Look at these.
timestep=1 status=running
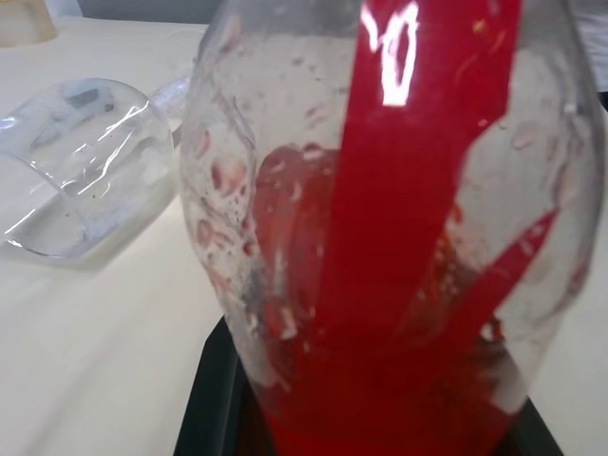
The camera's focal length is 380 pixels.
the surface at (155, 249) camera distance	190 millimeters.
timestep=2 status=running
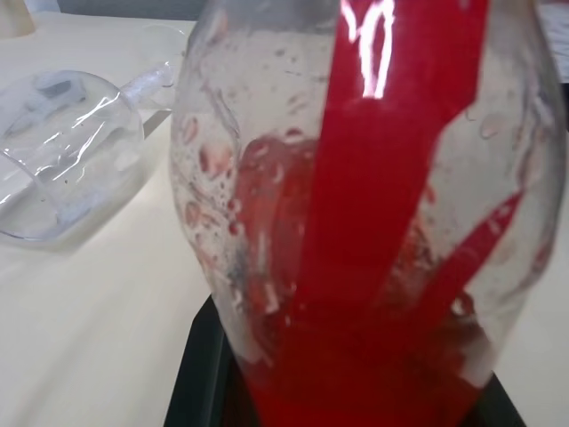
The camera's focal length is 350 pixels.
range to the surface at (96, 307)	155 millimeters.
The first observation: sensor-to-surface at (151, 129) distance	196 millimeters.
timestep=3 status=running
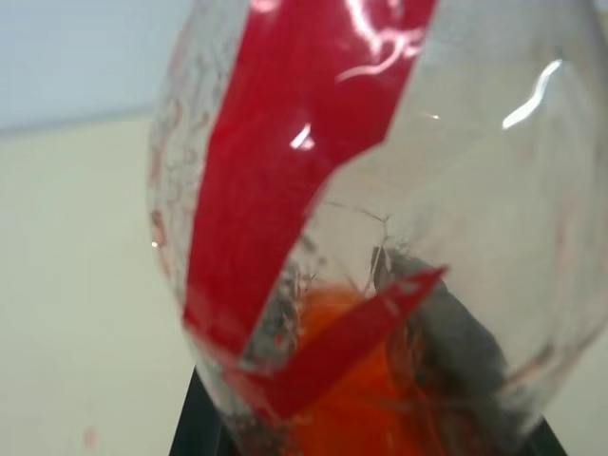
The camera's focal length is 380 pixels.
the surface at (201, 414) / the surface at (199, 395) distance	4 millimeters.
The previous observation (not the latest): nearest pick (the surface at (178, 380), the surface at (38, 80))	The surface at (178, 380).
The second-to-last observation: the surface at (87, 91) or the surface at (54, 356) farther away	The surface at (87, 91).
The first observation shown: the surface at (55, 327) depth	155 millimeters.
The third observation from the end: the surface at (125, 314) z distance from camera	160 millimeters.
